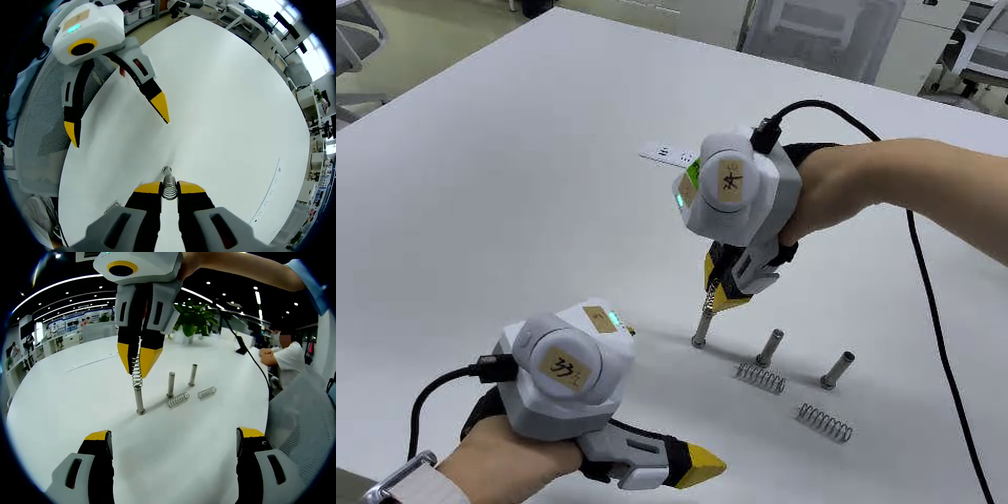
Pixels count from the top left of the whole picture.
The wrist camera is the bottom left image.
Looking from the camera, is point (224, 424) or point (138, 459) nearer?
point (138, 459)

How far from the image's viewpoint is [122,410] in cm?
20.0

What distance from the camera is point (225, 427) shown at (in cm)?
18.1

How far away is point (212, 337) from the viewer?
48.97 inches

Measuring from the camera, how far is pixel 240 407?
0.23m

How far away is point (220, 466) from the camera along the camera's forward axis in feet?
0.38

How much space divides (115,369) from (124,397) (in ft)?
0.51

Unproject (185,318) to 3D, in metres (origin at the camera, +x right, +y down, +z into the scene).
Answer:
(0.077, -0.362, 0.580)

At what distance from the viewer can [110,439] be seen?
8.7 centimetres

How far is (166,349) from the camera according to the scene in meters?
0.57

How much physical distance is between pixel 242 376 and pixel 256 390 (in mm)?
100

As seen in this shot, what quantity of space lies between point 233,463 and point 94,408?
279 mm

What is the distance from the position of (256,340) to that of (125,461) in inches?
219.58

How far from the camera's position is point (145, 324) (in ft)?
0.38

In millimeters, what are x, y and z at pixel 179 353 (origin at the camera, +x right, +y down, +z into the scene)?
(33, -128, 530)

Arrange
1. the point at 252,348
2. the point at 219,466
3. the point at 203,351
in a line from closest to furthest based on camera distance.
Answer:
1. the point at 219,466
2. the point at 203,351
3. the point at 252,348

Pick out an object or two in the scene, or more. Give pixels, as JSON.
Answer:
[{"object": "spring", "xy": [137, 374]}]

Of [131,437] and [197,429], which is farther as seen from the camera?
[197,429]
